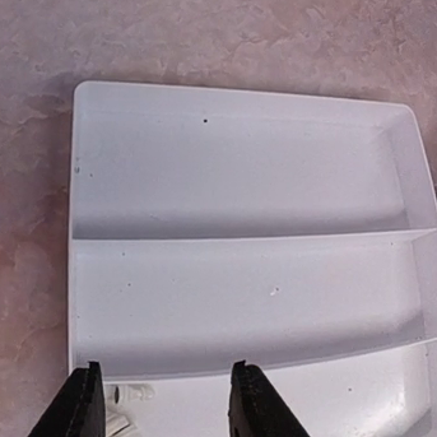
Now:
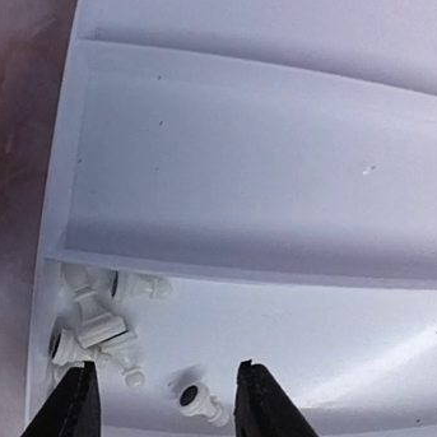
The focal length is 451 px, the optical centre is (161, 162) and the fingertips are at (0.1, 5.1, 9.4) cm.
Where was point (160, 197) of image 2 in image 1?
[137, 333]
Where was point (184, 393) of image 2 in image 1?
out of view
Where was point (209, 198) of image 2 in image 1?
[170, 328]
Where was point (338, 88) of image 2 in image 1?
[251, 243]
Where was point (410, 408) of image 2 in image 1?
out of view
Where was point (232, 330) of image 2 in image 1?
[201, 411]
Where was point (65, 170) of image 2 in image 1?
[73, 323]
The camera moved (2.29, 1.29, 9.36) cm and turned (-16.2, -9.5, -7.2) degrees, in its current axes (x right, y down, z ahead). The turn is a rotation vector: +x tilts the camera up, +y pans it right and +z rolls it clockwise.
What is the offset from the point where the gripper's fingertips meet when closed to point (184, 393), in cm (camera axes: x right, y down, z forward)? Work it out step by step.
Match in image 1: out of view, so can't triangulate
Estimated depth ≈ 17.8 cm
Right of the camera ≈ 1.0 cm
Down from the camera ≈ 10.0 cm
Offset = (right, down, depth) − fingertips = (1.0, 10.0, 17.8) − (0.1, 5.1, 9.4) = (0.9, 4.9, 8.4) cm
Between the fingers? no
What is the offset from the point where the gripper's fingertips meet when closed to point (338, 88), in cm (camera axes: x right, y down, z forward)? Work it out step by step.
Match in image 1: (251, 243)
Lens distortion: too large to triangulate
Estimated depth ≈ 19.6 cm
Right of the camera ≈ 8.2 cm
Down from the camera ≈ -3.4 cm
Offset = (right, down, depth) − fingertips = (8.2, -3.4, 19.6) − (0.1, 5.1, 9.4) = (8.1, -8.5, 10.2) cm
Between the fingers? no
